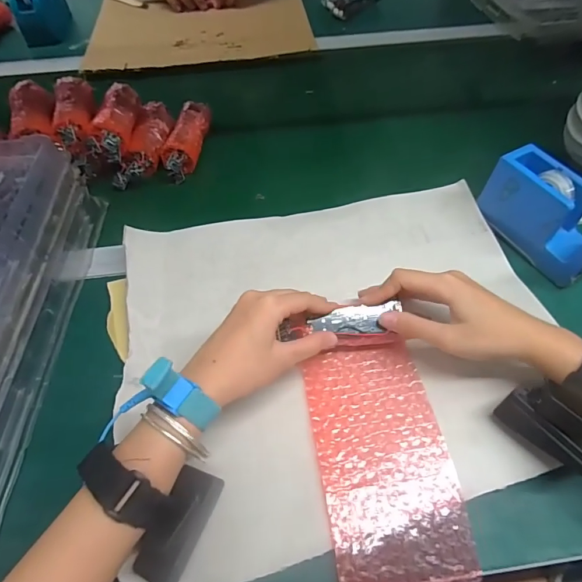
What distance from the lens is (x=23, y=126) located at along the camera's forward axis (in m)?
0.49

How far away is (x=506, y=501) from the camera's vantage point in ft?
0.97

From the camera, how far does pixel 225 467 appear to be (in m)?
0.32

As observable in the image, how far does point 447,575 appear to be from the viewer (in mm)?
277

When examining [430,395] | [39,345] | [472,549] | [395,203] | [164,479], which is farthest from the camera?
[395,203]

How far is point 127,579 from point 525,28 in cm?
88.2

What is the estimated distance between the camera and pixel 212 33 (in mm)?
739

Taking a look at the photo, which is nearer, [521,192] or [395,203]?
[521,192]

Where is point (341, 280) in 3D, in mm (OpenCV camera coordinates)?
(52, -10, 415)

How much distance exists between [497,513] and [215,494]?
20.7cm

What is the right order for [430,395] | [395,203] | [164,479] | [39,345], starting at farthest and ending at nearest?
[395,203]
[39,345]
[430,395]
[164,479]

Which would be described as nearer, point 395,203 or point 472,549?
point 472,549

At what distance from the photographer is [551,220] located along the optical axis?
0.39 m

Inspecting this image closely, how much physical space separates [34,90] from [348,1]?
591 millimetres

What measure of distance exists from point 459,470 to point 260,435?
0.508 ft

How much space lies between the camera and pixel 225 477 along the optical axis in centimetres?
31.2

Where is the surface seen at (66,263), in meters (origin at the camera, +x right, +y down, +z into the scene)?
(-0.226, -0.028, 0.421)

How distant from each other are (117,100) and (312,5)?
1.611 ft

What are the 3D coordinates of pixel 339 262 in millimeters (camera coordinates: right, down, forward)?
(50, -29, 425)

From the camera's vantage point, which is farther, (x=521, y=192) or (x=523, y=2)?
(x=523, y=2)

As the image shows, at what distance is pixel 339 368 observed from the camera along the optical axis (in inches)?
14.33

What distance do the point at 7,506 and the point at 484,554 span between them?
1.155 feet

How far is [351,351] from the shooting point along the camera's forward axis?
0.37 meters
